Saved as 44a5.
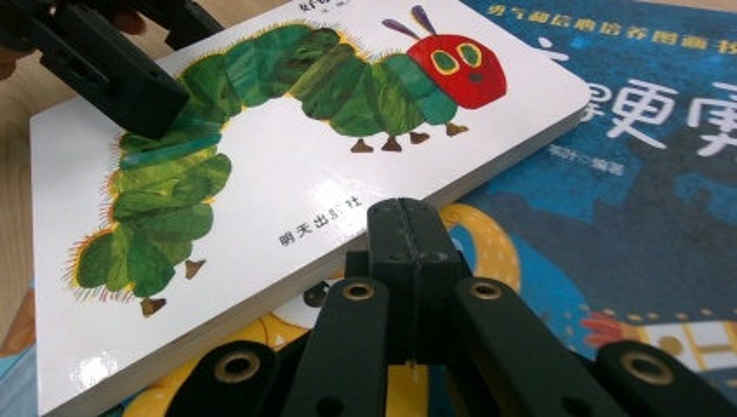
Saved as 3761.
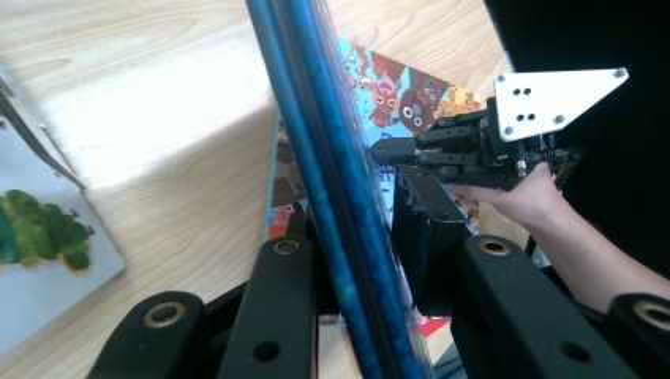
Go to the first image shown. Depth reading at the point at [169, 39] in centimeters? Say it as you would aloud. Eighteen centimetres.
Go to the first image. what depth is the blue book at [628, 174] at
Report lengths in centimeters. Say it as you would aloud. Eleven centimetres.
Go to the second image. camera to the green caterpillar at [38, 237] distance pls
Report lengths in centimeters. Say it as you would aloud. Eighteen centimetres.
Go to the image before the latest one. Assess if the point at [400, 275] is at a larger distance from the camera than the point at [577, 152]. No.
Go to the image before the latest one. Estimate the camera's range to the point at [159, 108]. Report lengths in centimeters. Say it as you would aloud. Thirteen centimetres.
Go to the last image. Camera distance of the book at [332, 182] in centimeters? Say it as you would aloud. Seven centimetres.
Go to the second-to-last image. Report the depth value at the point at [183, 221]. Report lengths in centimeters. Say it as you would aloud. Ten centimetres.
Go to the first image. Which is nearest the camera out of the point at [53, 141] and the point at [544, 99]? The point at [544, 99].
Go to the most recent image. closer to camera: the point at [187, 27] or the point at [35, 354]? The point at [35, 354].
